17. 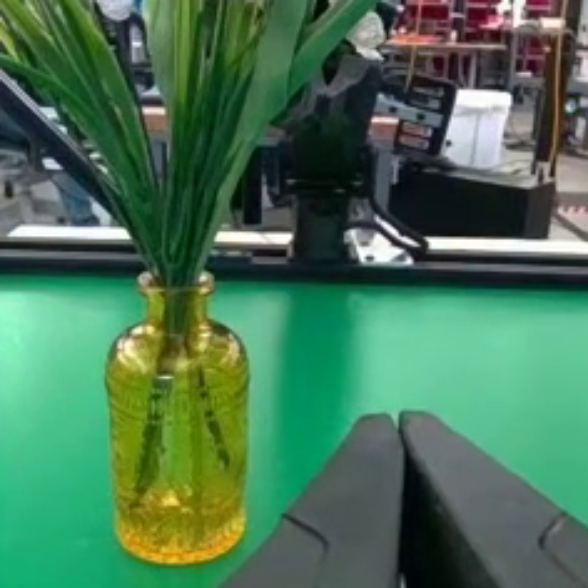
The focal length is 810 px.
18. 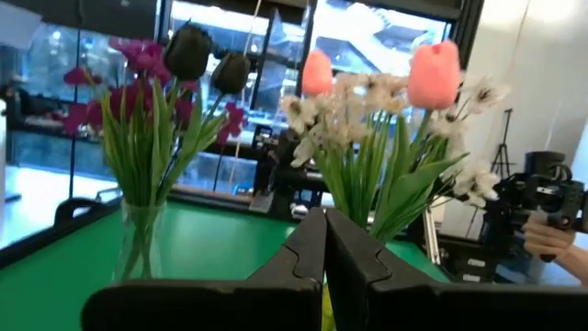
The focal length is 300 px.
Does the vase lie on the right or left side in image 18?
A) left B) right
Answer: A
